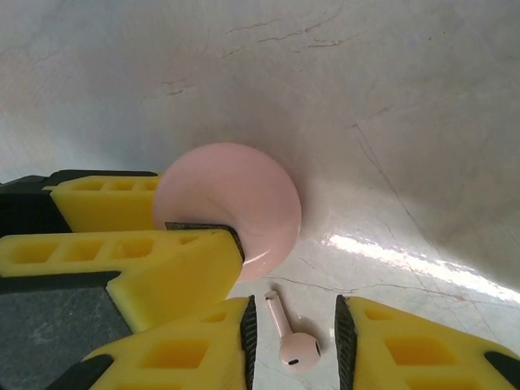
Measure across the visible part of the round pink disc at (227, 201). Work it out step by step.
Real size ≈ 4.7 cm
Edges: (171, 165), (294, 244)
Apparent size = √((294 − 171)² + (244 − 165)²) = 146 px
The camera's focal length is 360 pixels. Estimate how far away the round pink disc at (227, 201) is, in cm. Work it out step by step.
Distance from the camera = focal length × real size ÷ apparent size = 360 × 4.7 ÷ 146 = 11.6 cm
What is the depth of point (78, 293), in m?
0.08
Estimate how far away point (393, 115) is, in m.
0.10
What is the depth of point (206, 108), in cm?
14.1
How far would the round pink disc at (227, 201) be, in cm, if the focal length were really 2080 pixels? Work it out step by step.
Distance from the camera = focal length × real size ÷ apparent size = 2080 × 4.7 ÷ 146 = 67.0 cm
